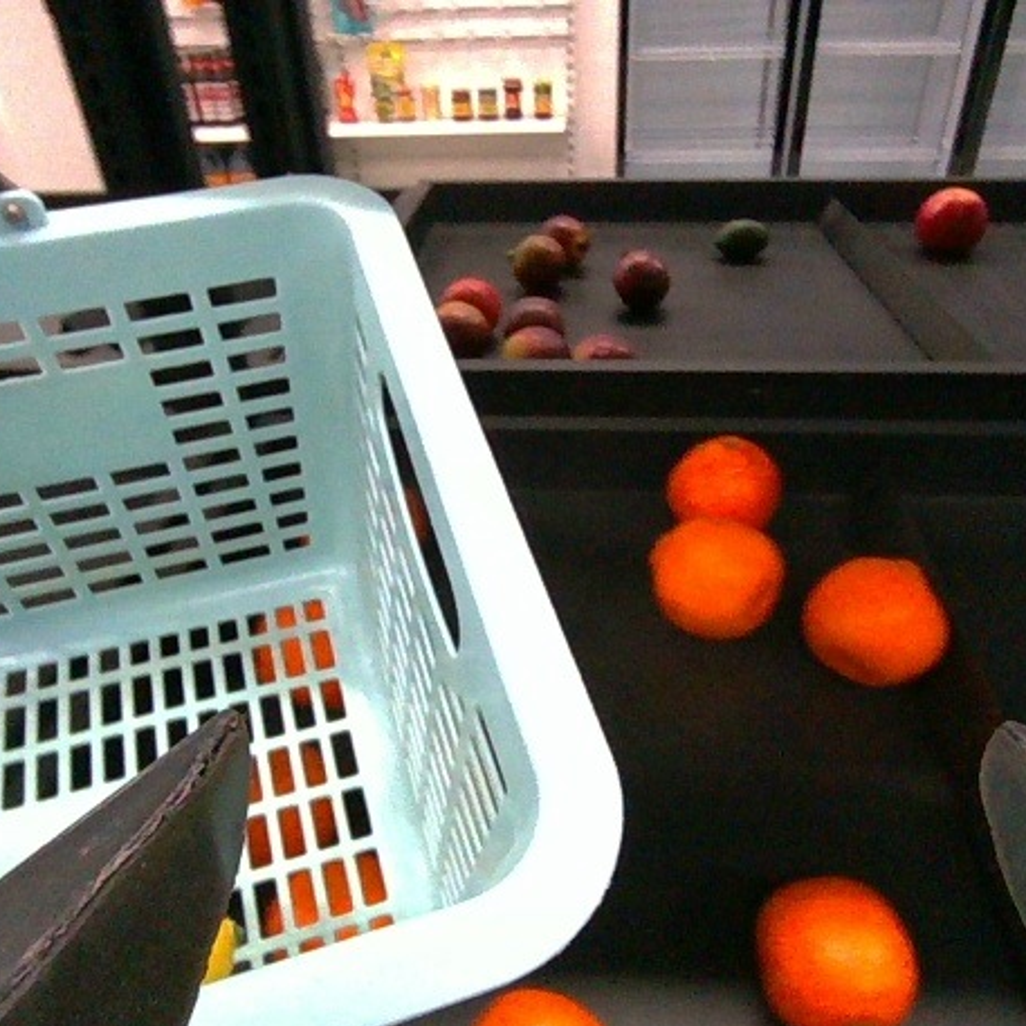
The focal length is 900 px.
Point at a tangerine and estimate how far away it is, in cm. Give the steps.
Position in the image: (838, 955)
Opposite edges: (757, 962), (917, 962)
Size in pixels = 917 - 757 = 160 px
Actual size ≈ 7.7 cm
Distance from the camera = focal length × actual size / size in pixels = 900 × 7.7 / 160 = 43.3 cm
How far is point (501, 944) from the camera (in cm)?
16.4
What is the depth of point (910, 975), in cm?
43.2
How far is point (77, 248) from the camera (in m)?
0.307
